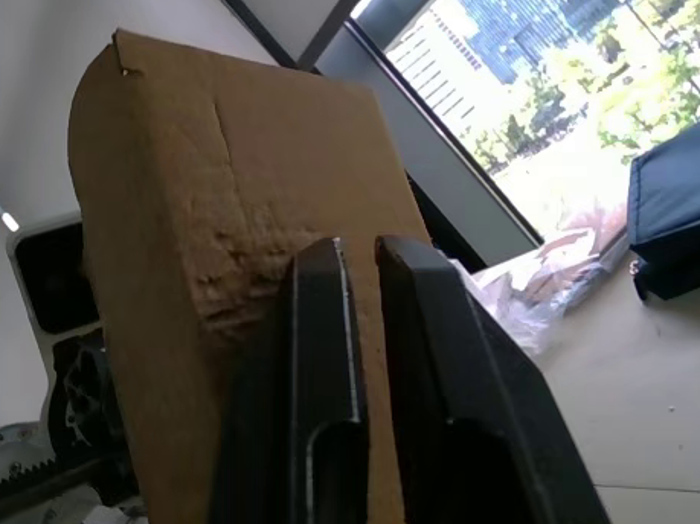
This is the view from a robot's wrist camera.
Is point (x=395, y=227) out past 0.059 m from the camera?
Yes

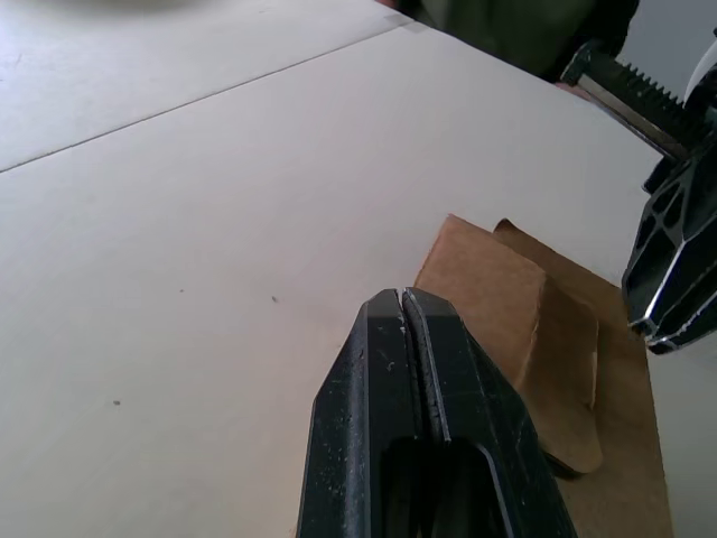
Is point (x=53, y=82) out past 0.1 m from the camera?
Yes

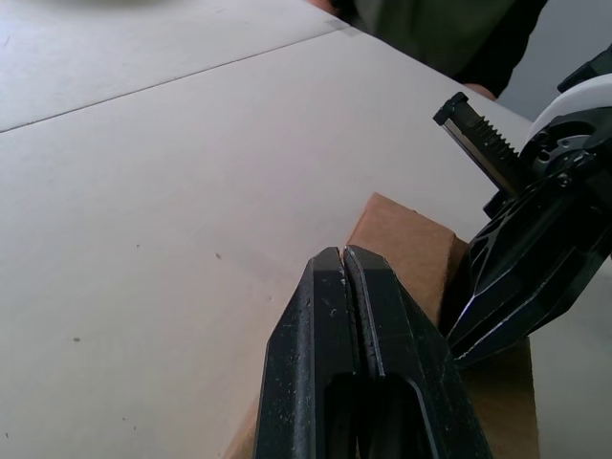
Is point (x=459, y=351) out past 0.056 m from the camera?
Yes

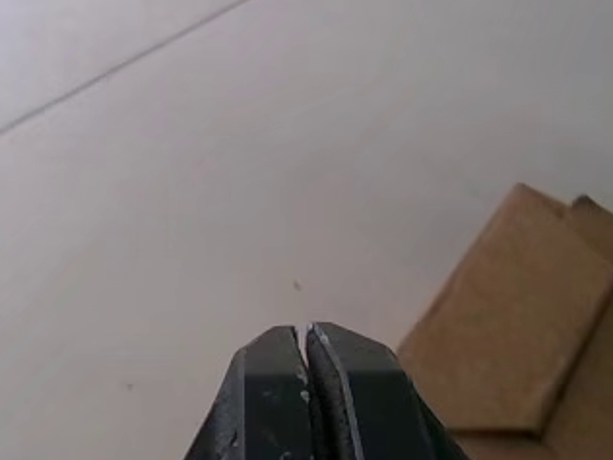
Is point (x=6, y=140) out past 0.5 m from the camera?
No

